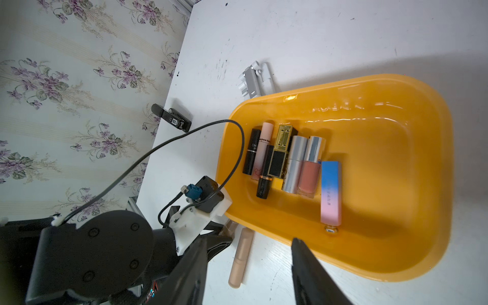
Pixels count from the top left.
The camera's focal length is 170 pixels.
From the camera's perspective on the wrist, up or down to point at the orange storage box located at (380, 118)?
up
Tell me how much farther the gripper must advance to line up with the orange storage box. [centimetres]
13.2
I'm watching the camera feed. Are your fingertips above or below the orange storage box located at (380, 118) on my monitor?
below
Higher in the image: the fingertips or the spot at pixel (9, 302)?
the fingertips
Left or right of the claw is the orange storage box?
right
